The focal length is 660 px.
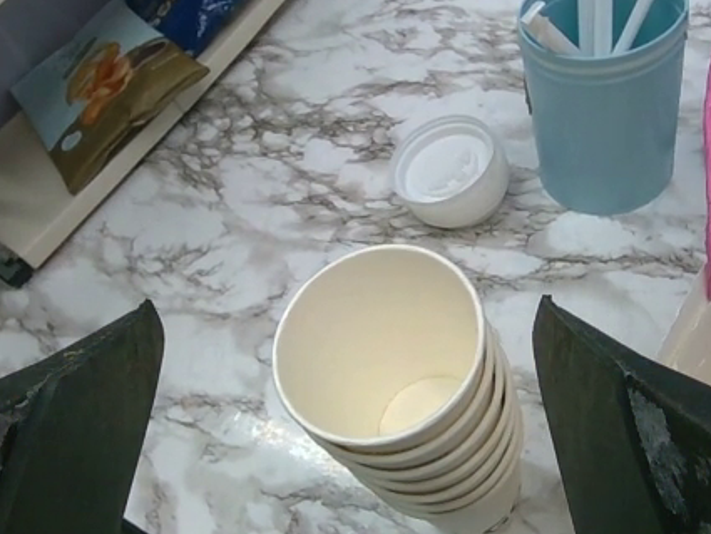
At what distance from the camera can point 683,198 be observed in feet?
1.627

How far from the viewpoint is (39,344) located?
2.058ft

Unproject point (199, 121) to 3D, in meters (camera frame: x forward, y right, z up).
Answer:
(0.745, -0.177, 0.166)

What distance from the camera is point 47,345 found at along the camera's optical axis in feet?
2.041

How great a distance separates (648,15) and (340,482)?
15.19 inches

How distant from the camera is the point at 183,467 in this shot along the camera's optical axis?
506 mm

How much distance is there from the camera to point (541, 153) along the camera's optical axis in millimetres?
510

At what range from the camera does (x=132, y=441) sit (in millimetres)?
133

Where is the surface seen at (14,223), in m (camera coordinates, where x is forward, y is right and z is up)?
(0.701, -0.362, 0.047)

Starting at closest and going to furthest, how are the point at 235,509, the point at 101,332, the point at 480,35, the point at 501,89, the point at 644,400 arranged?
the point at 644,400 → the point at 101,332 → the point at 235,509 → the point at 501,89 → the point at 480,35

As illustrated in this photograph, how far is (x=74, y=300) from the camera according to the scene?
646mm

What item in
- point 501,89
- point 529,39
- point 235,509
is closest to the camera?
point 529,39

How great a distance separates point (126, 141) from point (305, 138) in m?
0.195

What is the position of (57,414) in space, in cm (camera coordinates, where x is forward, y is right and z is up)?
(10.2, -4.5, -2.2)

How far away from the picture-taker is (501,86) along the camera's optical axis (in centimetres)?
62.7

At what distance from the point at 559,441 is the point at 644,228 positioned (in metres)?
0.409

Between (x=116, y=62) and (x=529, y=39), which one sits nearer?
(x=529, y=39)

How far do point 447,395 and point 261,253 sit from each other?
0.293 meters

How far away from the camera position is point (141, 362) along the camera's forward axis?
0.138 meters

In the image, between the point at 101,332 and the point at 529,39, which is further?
the point at 529,39

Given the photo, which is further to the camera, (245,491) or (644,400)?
(245,491)

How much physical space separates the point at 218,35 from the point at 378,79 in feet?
0.699

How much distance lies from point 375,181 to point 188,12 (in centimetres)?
33.9
